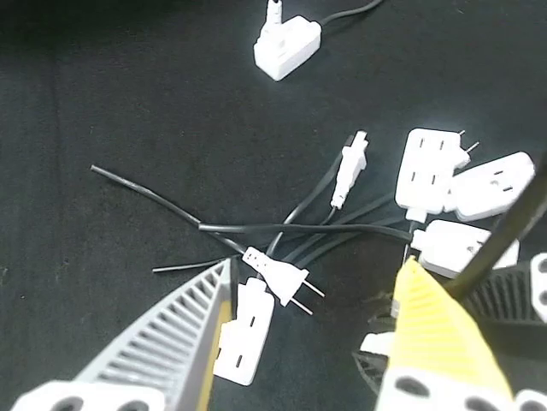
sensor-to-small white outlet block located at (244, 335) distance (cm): 21.5
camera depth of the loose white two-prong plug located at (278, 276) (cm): 23.2
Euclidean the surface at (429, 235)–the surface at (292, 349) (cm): 10.5
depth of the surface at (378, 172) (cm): 27.3
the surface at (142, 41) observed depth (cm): 33.5
